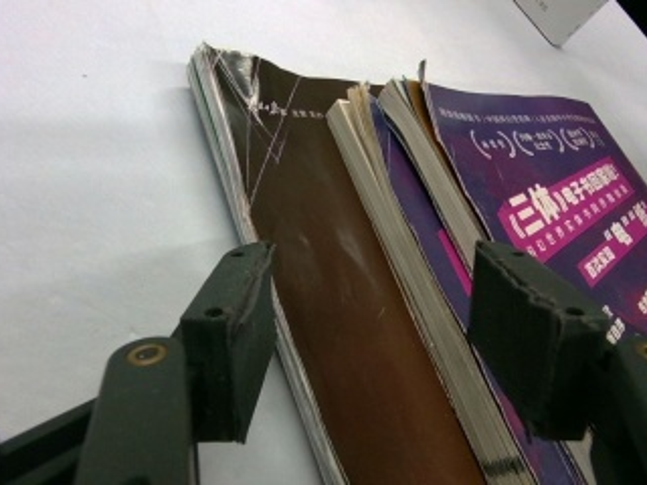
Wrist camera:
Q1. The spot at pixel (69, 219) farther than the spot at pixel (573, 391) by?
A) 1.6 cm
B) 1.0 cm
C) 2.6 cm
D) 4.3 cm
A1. D)

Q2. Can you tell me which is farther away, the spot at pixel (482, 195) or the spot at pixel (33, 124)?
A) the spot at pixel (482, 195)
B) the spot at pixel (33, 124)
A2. A)

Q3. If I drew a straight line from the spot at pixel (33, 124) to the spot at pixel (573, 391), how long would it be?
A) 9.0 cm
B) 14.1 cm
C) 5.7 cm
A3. B)

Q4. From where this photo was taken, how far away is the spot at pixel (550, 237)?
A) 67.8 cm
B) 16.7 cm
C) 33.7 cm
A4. B)

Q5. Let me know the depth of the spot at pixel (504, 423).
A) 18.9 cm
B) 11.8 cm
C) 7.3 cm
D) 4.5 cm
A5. B)

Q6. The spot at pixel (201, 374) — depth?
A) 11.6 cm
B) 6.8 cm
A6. B)

